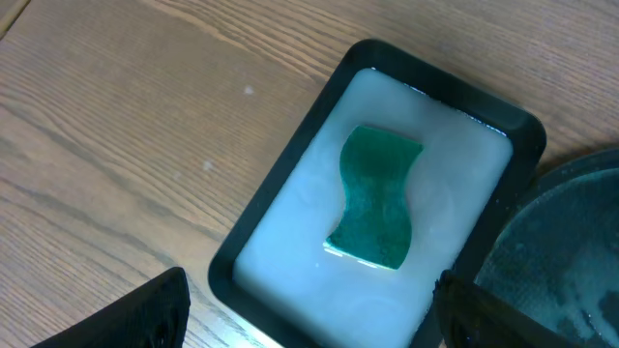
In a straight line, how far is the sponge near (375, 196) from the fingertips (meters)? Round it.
0.18
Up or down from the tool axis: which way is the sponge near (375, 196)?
down
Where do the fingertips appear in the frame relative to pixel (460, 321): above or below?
above
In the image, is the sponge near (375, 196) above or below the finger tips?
above
